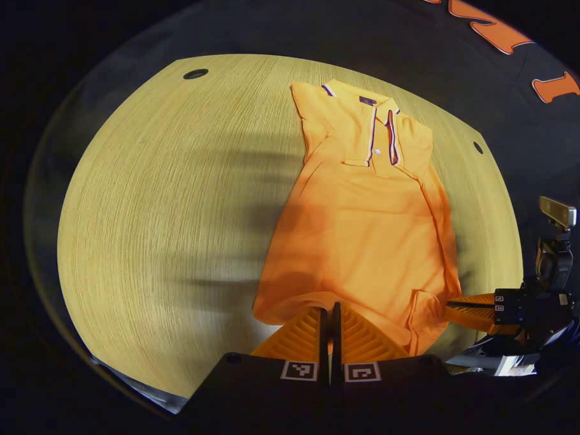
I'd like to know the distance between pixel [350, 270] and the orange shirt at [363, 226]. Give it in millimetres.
69

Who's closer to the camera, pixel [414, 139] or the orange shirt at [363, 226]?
orange shirt at [363, 226]

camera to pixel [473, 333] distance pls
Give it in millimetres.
210

